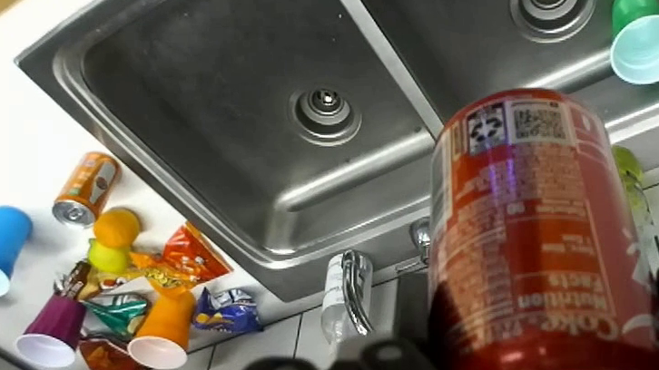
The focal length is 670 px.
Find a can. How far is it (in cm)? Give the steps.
Location: (78, 205)
Opposite edges: (67, 223), (109, 156)
Span in pixels = √((109 - 67)² + (223 - 156)²) = 79 px
Physical span ≈ 11.3 cm
Depth = focal length × physical span / span in pixels = 670 × 11.3 / 79 = 95.8 cm
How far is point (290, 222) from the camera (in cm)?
111.5
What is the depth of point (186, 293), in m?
1.13
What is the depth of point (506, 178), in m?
0.16
